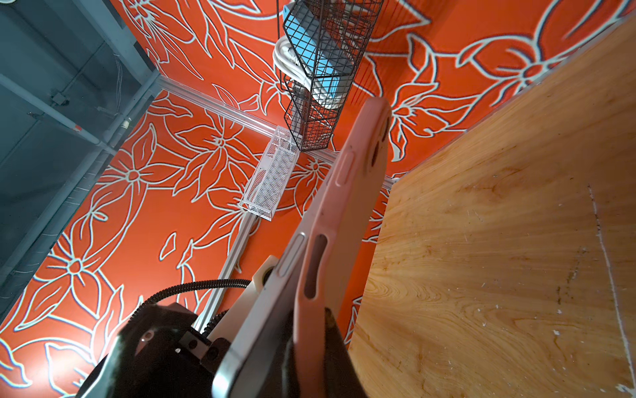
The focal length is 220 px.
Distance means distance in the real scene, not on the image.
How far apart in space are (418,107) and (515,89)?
0.550 ft

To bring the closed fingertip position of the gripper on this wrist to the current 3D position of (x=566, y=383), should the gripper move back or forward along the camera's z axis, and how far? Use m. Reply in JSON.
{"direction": "forward", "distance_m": 0.098}

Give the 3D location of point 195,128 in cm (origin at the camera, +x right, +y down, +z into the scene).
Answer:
(-42.9, -22.3, 83.0)

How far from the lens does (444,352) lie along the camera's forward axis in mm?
324

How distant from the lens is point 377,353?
490 millimetres

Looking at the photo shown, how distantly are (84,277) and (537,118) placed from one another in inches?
43.60

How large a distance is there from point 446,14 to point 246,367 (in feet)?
1.569

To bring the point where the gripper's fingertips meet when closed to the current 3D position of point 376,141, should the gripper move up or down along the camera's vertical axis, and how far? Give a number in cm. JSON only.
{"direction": "up", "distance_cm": 7.4}

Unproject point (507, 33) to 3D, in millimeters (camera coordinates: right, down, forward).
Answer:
(298, -225, 337)

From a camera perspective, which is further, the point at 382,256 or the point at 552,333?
the point at 382,256

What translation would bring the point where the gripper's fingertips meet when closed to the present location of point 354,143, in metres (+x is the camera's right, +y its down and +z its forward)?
(0.021, -0.072, 0.009)

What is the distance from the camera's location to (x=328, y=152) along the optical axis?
837 millimetres

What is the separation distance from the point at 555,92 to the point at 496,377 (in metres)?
0.352

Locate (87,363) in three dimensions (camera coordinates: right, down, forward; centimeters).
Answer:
(-61.3, 43.9, 61.1)

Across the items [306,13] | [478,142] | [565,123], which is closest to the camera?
[565,123]

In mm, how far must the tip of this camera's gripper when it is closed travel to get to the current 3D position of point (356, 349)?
616

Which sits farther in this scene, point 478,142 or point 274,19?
point 274,19

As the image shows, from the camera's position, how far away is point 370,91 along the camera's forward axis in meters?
0.532

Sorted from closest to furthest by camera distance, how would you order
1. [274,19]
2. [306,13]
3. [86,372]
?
[306,13]
[274,19]
[86,372]

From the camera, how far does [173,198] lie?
75.3 centimetres

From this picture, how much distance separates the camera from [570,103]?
11.05 inches

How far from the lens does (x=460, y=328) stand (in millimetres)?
314

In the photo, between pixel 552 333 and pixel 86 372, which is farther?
pixel 86 372

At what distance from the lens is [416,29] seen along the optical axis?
383 millimetres

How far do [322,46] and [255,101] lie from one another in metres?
0.462

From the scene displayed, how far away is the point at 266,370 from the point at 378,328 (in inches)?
21.09

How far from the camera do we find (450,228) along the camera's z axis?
1.352 feet
